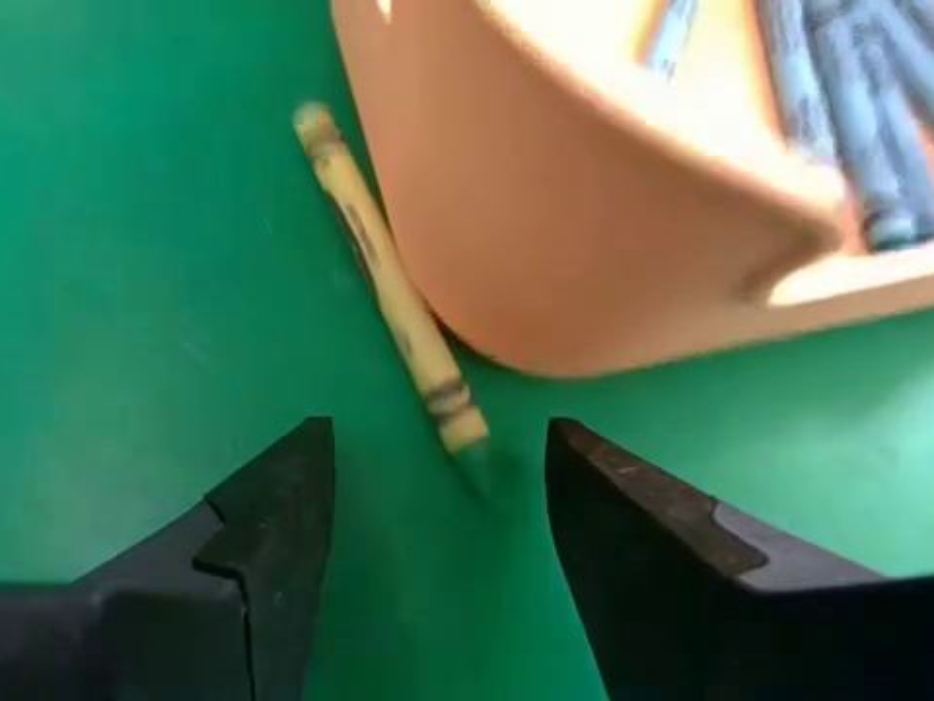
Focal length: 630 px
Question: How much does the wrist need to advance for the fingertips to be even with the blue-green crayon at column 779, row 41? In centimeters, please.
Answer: 8.4cm

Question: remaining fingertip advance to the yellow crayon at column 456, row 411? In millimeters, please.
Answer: 8mm

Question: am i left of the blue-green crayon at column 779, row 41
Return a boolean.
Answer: true

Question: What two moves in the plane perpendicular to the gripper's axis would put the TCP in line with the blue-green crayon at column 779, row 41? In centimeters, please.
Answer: right 9.0cm, then up 7.3cm

